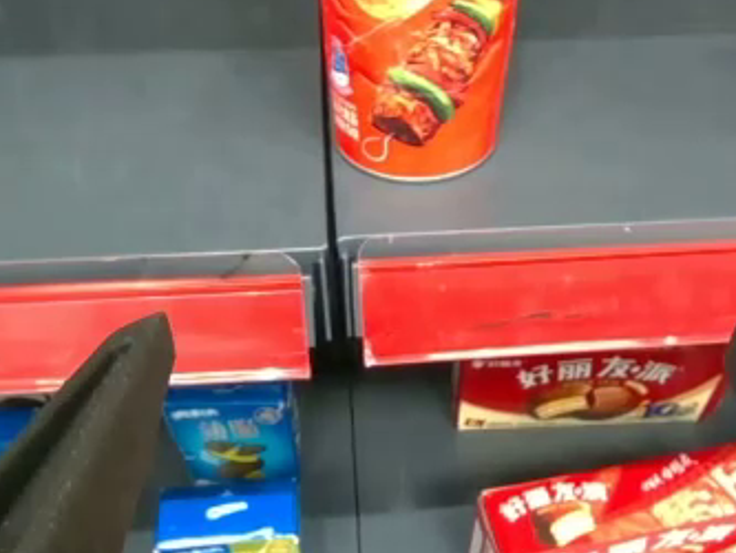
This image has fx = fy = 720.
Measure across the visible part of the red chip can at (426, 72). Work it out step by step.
True size ≈ 6.9 cm
Edge pixels: (328, 72), (507, 72)
Apparent size = 507 − 328 = 179 px
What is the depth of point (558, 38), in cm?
36.8
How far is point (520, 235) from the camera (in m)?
0.286
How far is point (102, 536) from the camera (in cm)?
9.5
